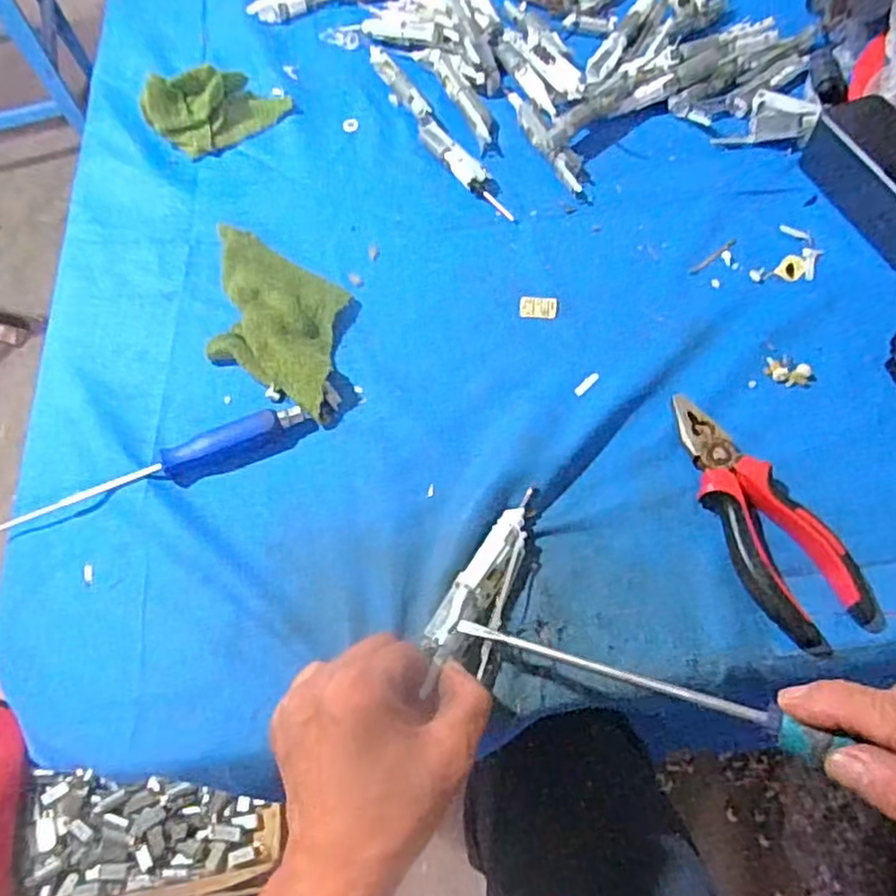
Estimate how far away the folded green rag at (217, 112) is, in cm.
59.3
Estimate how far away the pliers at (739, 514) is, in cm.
39.8
